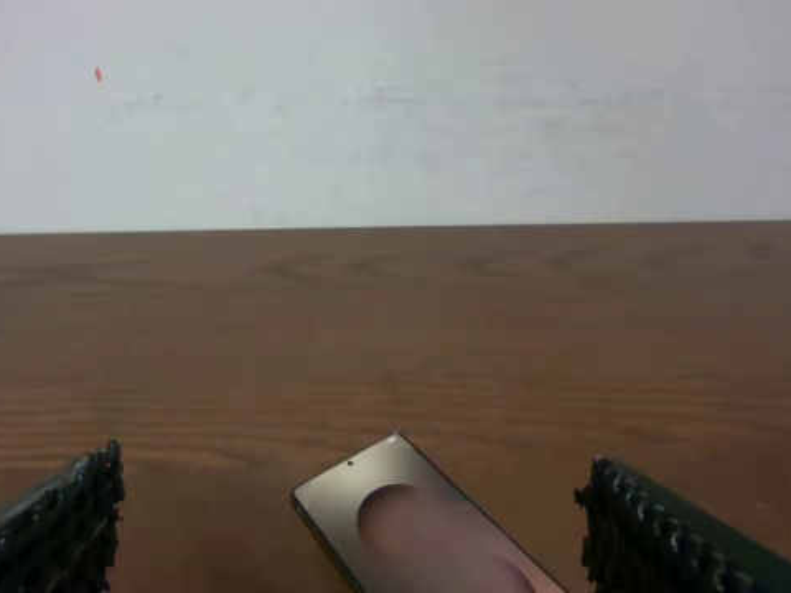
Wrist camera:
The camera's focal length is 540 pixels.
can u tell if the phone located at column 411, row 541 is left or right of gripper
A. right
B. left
A
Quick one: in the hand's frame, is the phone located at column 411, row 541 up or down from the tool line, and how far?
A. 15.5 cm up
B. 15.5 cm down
B
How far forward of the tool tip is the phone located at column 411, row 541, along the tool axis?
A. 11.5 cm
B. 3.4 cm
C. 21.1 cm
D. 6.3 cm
A
